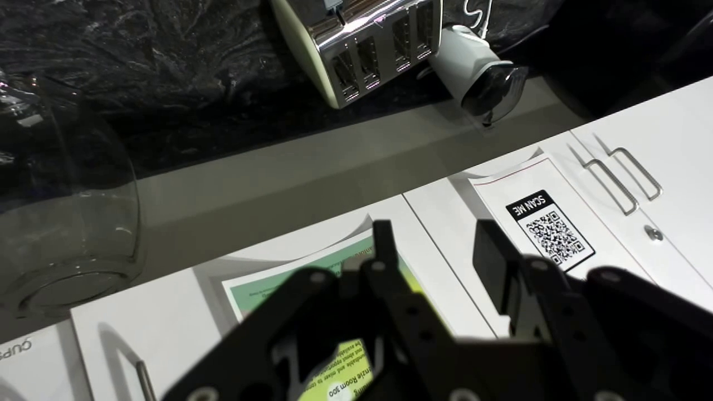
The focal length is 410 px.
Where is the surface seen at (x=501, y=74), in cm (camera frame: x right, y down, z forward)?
(37.0, -33.1, 106.6)

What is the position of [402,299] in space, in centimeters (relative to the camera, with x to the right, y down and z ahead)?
(1.1, 2.4, 10.1)

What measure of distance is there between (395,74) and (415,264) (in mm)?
497

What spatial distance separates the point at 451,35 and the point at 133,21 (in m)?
0.772

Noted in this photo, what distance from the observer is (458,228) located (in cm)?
56.9

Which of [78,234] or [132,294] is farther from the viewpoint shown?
[78,234]

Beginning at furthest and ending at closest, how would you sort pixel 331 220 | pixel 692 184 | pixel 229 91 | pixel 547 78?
pixel 547 78 → pixel 229 91 → pixel 692 184 → pixel 331 220

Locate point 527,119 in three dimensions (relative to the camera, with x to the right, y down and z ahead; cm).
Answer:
(55.0, -27.0, 133.9)

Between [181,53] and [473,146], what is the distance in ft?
2.601

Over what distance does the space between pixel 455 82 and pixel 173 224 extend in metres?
0.784

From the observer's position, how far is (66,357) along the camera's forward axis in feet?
1.212

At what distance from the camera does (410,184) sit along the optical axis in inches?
40.61

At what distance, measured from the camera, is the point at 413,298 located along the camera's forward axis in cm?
10.2

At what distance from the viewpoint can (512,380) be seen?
0.084 meters

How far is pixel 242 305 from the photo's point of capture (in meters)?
0.413

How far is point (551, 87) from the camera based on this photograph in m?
1.489

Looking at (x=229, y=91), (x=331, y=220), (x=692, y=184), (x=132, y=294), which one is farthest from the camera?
(x=229, y=91)

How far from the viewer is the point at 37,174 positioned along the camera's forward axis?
0.594m

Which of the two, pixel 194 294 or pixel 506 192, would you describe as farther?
pixel 506 192

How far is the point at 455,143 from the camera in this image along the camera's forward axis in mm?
1169

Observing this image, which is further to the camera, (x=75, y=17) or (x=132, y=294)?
(x=75, y=17)

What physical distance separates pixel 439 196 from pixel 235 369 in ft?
1.731

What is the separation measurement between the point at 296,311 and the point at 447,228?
1.577 feet
